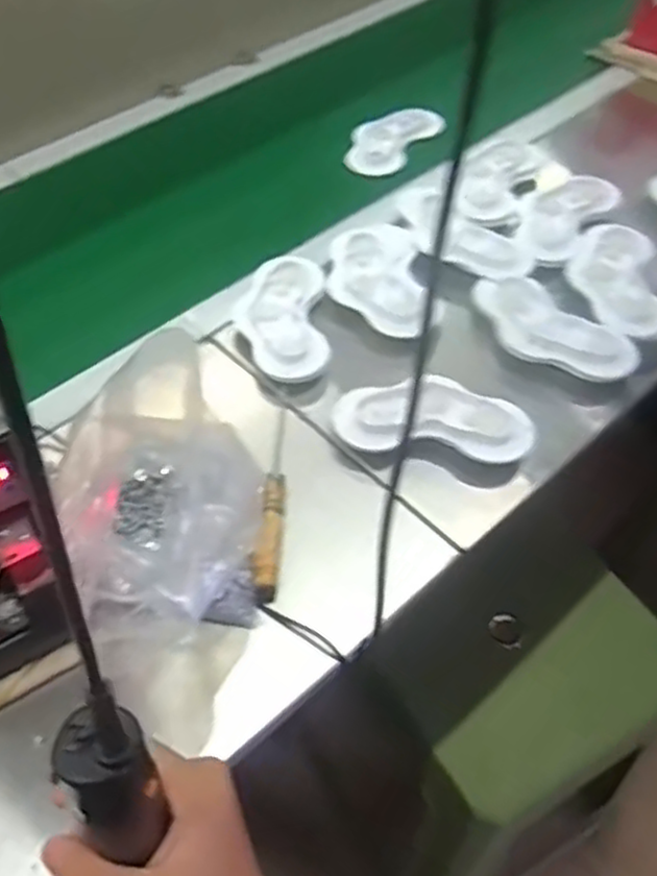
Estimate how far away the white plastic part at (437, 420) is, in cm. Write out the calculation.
Endpoints: (331, 409), (535, 428)
True span ≈ 16.1 cm
Apparent span = √((535 − 331)² + (428 − 409)²) = 205 px
Focal length ≈ 760 px
Depth = focal length × true span ÷ apparent span = 760 × 16.1 ÷ 205 = 59.7 cm
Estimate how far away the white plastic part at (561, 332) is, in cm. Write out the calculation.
Endpoints: (475, 284), (626, 377)
True span ≈ 15.3 cm
Apparent span = √((626 − 475)² + (377 − 284)²) = 177 px
Depth = focal length × true span ÷ apparent span = 760 × 15.3 ÷ 177 = 65.7 cm
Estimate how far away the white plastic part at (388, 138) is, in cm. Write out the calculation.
Endpoints: (343, 162), (446, 123)
True span ≈ 12.7 cm
Apparent span = √((446 − 343)² + (162 − 123)²) = 110 px
Depth = focal length × true span ÷ apparent span = 760 × 12.7 ÷ 110 = 87.7 cm
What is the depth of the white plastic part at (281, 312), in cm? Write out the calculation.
Endpoints: (286, 256), (286, 384)
True span ≈ 11.6 cm
Apparent span = 384 − 256 = 128 px
Depth = focal length × true span ÷ apparent span = 760 × 11.6 ÷ 128 = 68.9 cm
